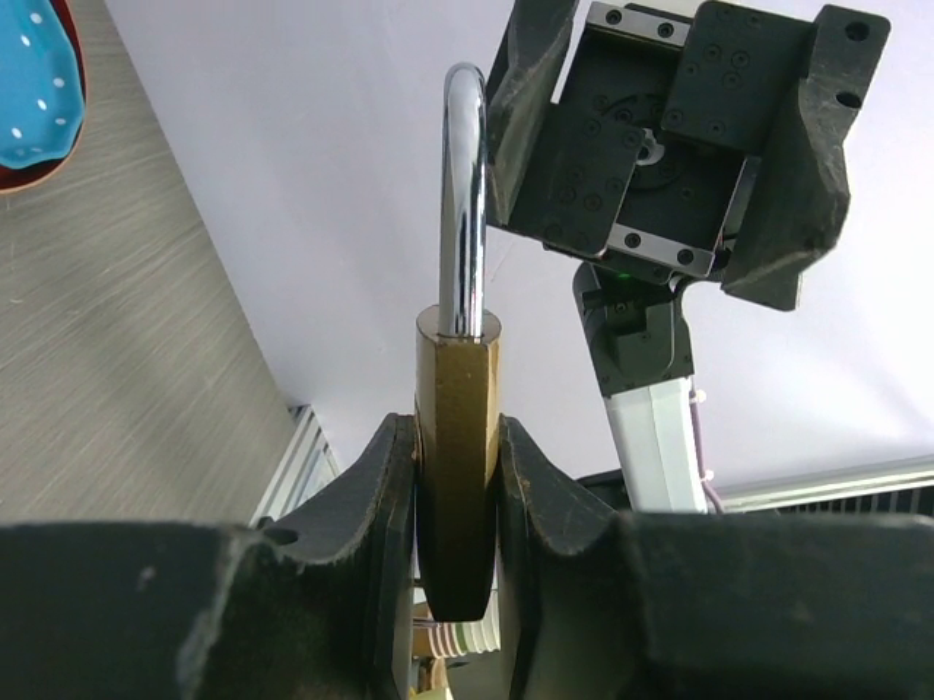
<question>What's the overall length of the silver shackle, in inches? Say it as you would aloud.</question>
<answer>Two inches.</answer>
